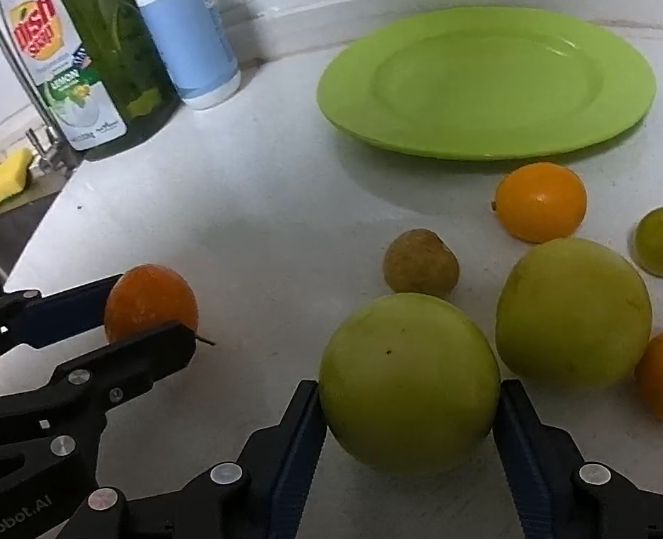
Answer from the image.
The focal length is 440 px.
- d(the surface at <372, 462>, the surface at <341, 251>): 111 mm
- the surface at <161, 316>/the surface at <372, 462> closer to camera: the surface at <372, 462>
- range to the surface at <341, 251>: 197 mm
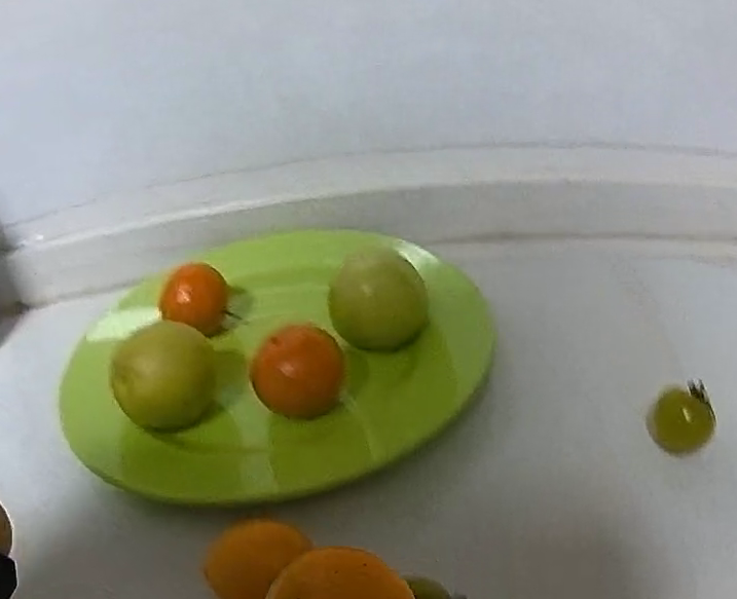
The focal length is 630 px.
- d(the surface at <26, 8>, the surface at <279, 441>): 313 mm
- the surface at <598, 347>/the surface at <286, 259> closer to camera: the surface at <598, 347>
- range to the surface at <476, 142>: 398 mm
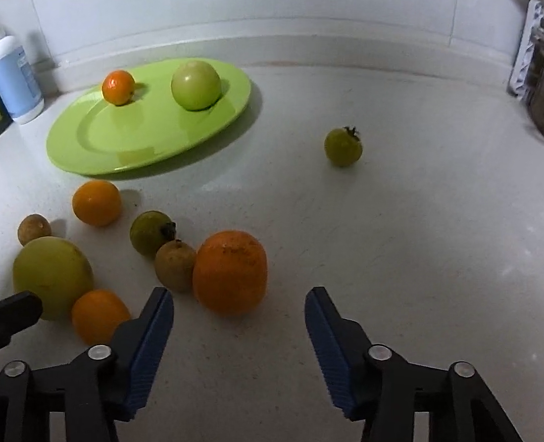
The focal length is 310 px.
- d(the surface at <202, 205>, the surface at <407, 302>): 145 mm
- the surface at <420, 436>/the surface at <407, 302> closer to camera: the surface at <420, 436>
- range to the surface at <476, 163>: 234 mm
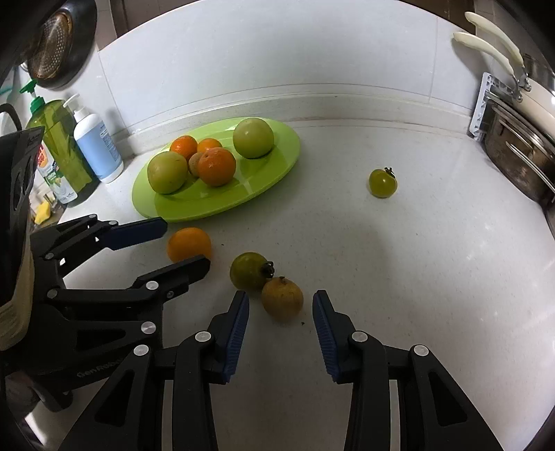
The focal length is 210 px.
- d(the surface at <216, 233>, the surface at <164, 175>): 89 mm
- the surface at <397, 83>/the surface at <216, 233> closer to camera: the surface at <216, 233>
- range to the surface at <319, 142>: 264 mm
